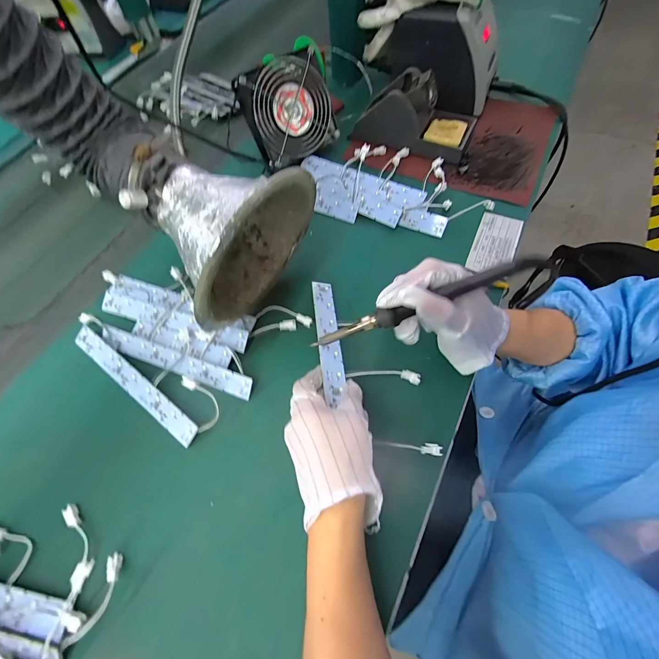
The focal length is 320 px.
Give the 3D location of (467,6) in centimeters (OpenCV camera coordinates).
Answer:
(18.8, -43.9, 42.6)

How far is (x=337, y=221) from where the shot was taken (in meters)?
0.447

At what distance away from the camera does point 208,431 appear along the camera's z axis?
0.331 meters

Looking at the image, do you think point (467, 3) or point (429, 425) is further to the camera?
point (467, 3)

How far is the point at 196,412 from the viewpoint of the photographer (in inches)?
13.14

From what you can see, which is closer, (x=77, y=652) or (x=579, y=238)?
(x=77, y=652)

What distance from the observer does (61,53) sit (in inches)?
9.90

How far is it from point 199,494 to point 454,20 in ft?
2.168

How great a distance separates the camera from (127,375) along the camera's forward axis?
1.160 ft

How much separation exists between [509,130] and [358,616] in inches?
25.07

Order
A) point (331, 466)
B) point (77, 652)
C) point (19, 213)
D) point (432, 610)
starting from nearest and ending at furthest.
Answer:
point (331, 466) < point (77, 652) < point (432, 610) < point (19, 213)

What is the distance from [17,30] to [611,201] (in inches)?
72.10

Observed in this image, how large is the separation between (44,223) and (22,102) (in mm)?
348

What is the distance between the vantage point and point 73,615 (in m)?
0.265

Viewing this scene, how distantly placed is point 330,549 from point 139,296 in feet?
1.139

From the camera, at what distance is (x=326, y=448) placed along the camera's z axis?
24.9cm

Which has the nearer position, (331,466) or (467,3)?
(331,466)

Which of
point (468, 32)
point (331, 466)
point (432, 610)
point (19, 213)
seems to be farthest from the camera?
point (19, 213)

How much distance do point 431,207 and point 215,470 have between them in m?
0.399

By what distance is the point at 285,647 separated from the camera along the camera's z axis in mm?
266

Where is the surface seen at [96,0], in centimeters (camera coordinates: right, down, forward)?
(-47.6, -67.1, 64.0)

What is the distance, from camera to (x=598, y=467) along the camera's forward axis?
24.8cm

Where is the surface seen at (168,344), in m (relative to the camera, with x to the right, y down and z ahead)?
(-0.184, 0.017, 0.369)
